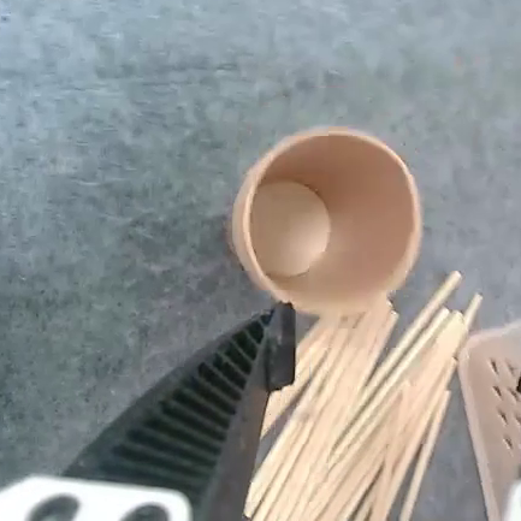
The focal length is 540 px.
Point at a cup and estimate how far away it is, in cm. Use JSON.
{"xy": [326, 219], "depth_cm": 30.8}
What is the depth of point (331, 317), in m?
0.317
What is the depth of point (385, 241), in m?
0.254
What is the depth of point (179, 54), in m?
0.303
